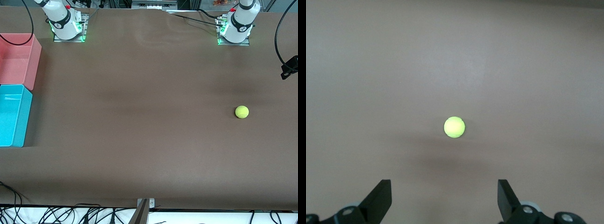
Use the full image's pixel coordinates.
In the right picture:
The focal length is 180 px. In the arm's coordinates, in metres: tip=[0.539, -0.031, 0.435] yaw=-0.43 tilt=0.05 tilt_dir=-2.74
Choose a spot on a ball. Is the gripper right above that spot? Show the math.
Ball: pixel (454, 127)
Spot straight below the gripper: (457, 118)
Offset right in the picture ≈ -0.009 m
Offset up in the picture ≈ -0.026 m
Picture right, in the arm's axes = (cos(yaw), sin(yaw)) = (cos(-0.43), sin(-0.43)) = (0.909, -0.417)
Picture up, in the arm's axes = (-sin(yaw), cos(yaw)) = (0.417, 0.909)
Move = offset right * picture right + offset up * picture up = -0.009 * (0.909, -0.417) + (-0.026) * (0.417, 0.909) = (-0.019, -0.020) m
Goal = tip + move = (0.539, -0.031) + (-0.019, -0.020) = (0.520, -0.051) m
Distance to move = sqrt((-0.019)^2 + (-0.020)^2) = 0.028 m
Lined up (within 0.02 m)? 0.028 >= 0.02, so no
